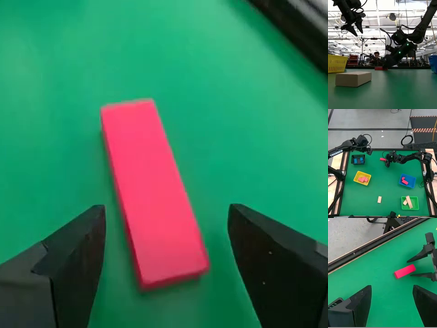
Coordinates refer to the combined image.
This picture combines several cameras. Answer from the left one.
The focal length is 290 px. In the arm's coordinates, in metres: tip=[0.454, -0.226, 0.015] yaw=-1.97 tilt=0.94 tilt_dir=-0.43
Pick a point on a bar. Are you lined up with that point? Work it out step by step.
Bar: at (152, 189)
Spot straight below the gripper: (164, 217)
Error right in the picture ≈ -0.005 m
Error up in the picture ≈ 0.011 m
Picture right, in the arm's axes = (cos(yaw), sin(yaw)) = (cos(-1.97), sin(-1.97)) = (-0.389, -0.921)
Picture up, in the arm's axes = (-sin(yaw), cos(yaw)) = (0.921, -0.389)
Move = error right * picture right + error up * picture up = -0.005 * (-0.389, -0.921) + 0.011 * (0.921, -0.389) = (0.012, 0.000) m
Target = tip + move = (0.454, -0.226) + (0.012, 0.000) = (0.466, -0.226) m
Distance to move = sqrt(0.012^2 + 0.000^2) = 0.012 m
Lined up (within 0.02 m)? 0.012 < 0.02, so yes
